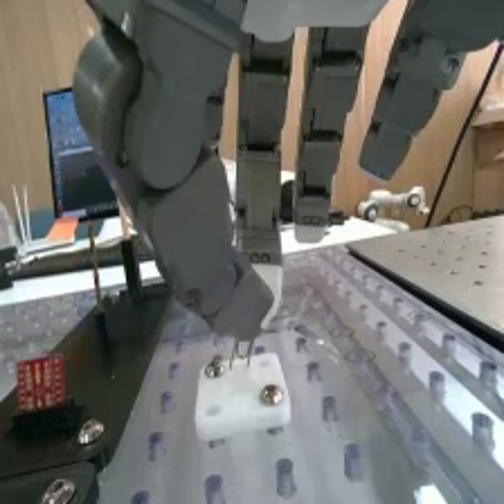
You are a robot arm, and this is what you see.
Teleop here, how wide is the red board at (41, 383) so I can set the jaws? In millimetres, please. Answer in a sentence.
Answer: The span of the red board at (41, 383) from edge to edge is 19 mm.
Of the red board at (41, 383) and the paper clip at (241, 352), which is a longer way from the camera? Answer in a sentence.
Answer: Of the red board at (41, 383) and the paper clip at (241, 352), the one farther from the camera is the paper clip.
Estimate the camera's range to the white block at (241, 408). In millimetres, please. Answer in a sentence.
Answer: The depth of the white block at (241, 408) is 127 mm.
